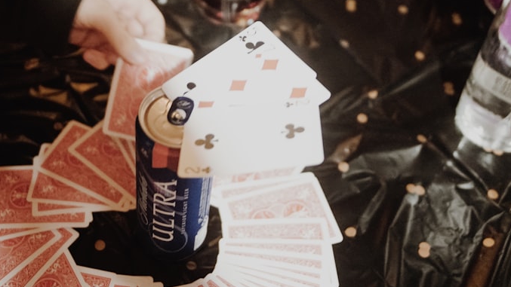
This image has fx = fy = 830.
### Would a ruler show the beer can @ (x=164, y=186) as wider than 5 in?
No.

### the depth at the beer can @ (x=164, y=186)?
25.3 in.

